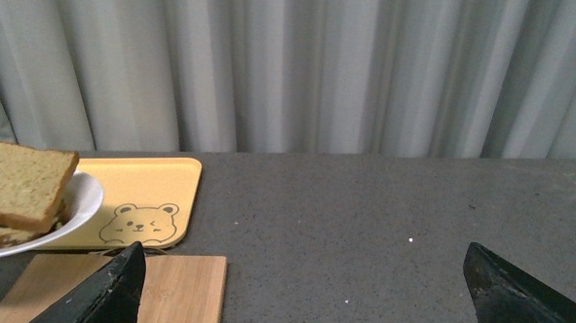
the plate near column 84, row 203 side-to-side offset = 8.4 in to the left.
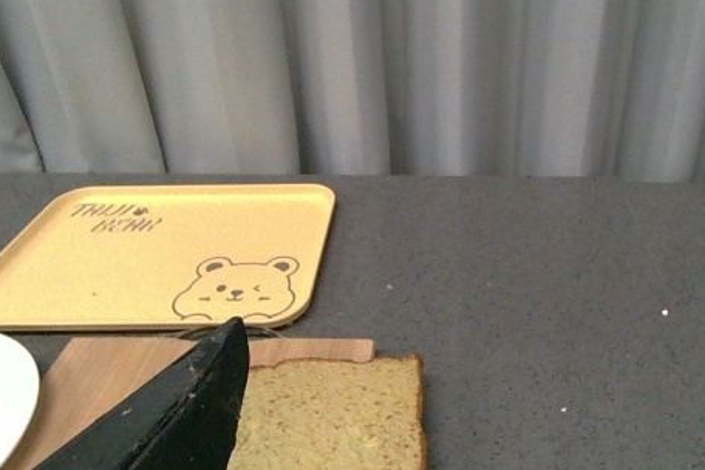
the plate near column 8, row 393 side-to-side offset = 11.8 in to the left.
